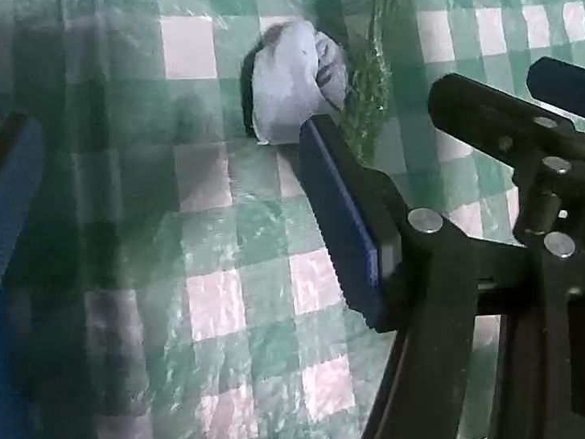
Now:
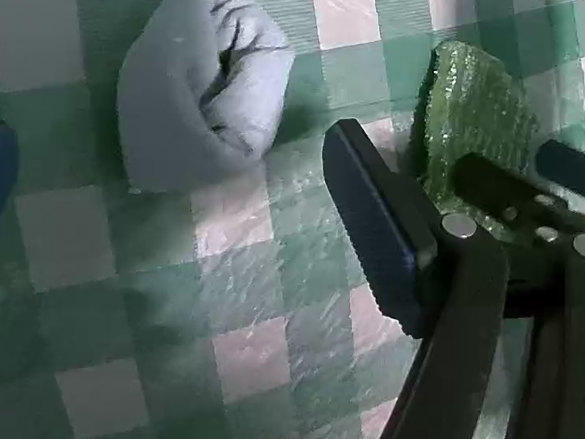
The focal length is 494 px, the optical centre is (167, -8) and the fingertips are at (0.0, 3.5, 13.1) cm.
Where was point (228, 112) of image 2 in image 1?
[332, 98]
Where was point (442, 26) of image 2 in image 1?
[430, 60]
